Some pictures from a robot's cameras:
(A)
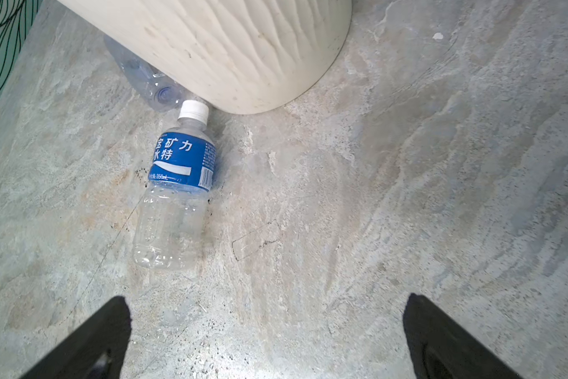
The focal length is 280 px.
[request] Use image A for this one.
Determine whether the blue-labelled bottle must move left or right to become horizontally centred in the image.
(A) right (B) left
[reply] A
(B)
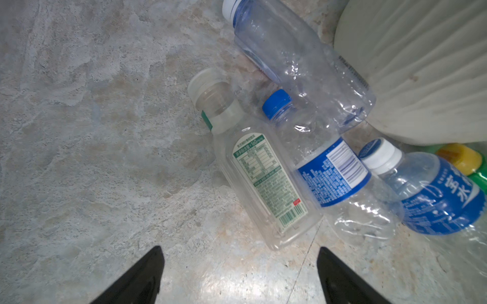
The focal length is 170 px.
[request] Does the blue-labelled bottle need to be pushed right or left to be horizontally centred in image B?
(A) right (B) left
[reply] B
